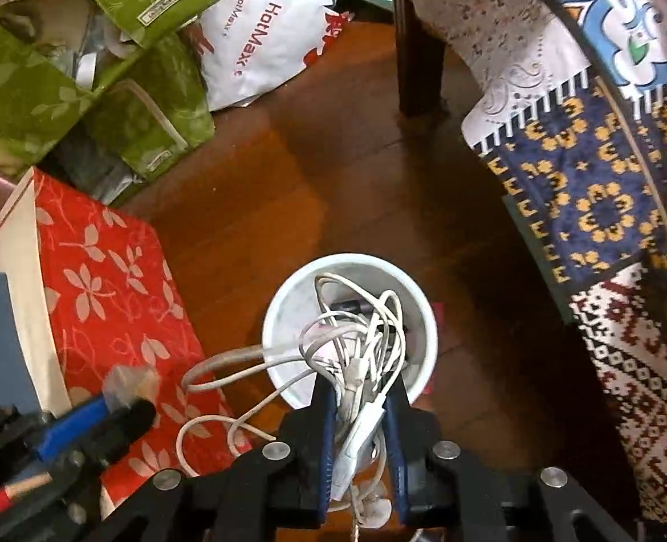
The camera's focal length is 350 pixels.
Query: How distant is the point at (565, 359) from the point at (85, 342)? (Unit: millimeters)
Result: 687mm
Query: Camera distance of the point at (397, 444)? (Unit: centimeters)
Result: 7.8cm
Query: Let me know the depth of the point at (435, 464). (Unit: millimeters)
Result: 69mm
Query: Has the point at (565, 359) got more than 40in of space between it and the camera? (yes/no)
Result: no
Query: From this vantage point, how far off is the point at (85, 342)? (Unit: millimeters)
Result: 329mm
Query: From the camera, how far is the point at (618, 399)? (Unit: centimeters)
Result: 19.6cm
